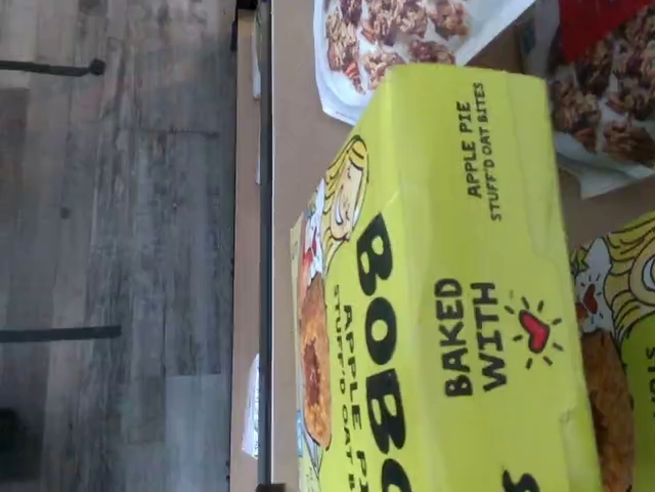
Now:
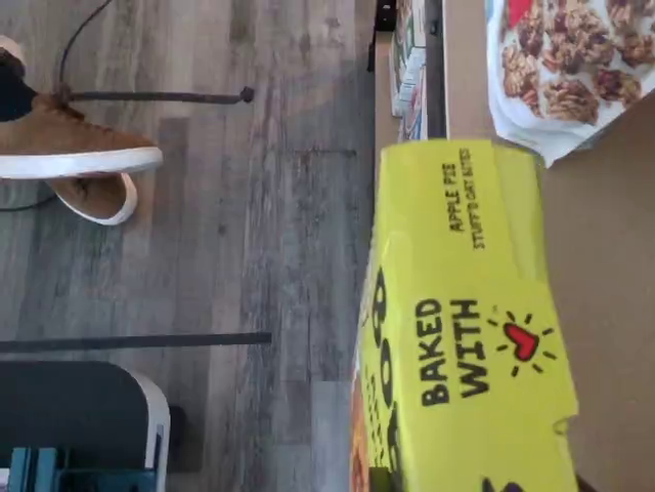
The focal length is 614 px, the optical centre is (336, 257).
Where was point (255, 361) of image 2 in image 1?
[102, 356]
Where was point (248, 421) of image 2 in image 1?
[93, 422]
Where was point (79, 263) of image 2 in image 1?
out of view
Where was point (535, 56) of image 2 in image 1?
[355, 25]
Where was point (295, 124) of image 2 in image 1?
[151, 101]
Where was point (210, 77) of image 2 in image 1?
[54, 45]
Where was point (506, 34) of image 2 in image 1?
[330, 2]
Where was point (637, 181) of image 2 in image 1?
hidden
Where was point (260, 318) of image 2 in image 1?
[109, 310]
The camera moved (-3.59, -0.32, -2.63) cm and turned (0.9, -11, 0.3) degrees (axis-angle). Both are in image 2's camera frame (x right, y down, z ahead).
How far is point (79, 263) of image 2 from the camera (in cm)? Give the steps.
Same point in image 1: out of view, so can't triangulate
Depth by eye ≈ 108.5 cm
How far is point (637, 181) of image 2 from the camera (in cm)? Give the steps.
Same point in image 1: hidden, so can't triangulate
Depth by eye ≈ 34.5 cm
